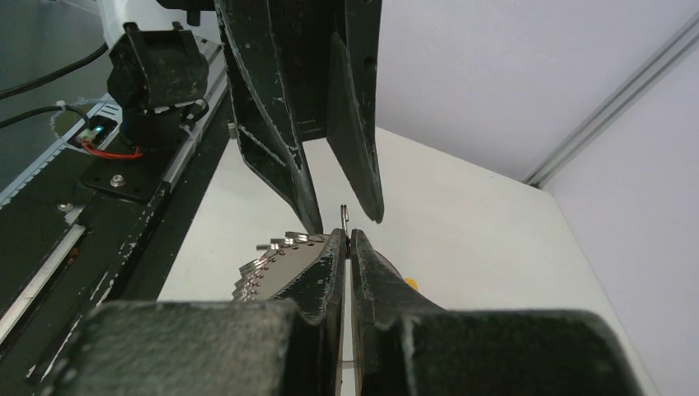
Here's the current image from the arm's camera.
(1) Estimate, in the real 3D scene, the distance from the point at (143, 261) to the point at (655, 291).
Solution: 735 mm.
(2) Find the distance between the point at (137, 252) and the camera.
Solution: 360 mm.
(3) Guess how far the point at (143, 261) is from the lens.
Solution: 360 mm.
